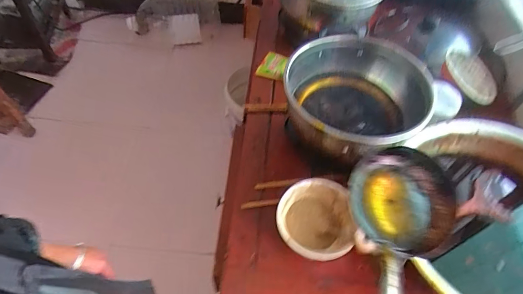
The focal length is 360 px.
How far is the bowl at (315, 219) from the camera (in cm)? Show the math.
Edge pixels: (316, 177), (316, 261)
Real size ≈ 14.0 cm
Size in the image = 261 - 177 = 84 px
Distance = focal length * real size / size in the image = 360 * 14.0 / 84 = 60.0 cm
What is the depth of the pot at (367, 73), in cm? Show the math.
Edge pixels: (285, 95), (436, 95)
Real size ≈ 27.9 cm
Size in the image = 436 - 285 = 151 px
Distance = focal length * real size / size in the image = 360 * 27.9 / 151 = 66.5 cm
